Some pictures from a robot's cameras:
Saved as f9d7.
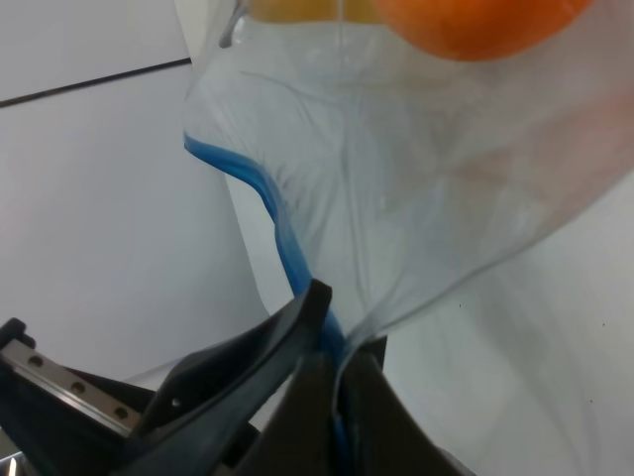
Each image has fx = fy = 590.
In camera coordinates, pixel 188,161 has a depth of 69.3cm.
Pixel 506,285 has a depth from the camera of 25.9cm.
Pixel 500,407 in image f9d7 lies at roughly 31.2cm from the camera.
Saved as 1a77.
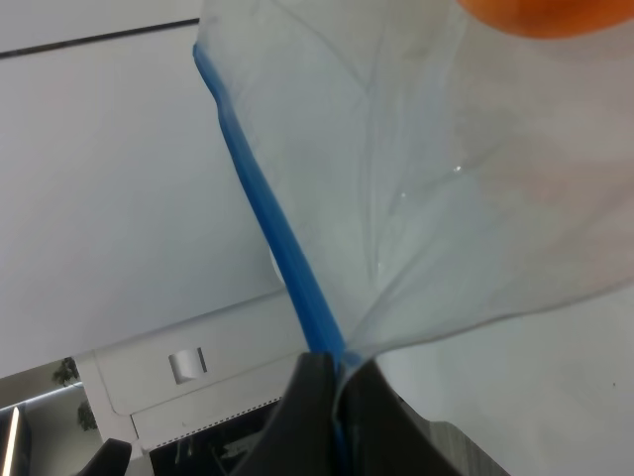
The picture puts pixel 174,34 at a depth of 63.7cm.
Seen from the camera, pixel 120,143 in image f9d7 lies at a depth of 66.4cm.
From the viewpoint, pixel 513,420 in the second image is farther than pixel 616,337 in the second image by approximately 8.7cm.
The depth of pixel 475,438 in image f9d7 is 34.6cm.
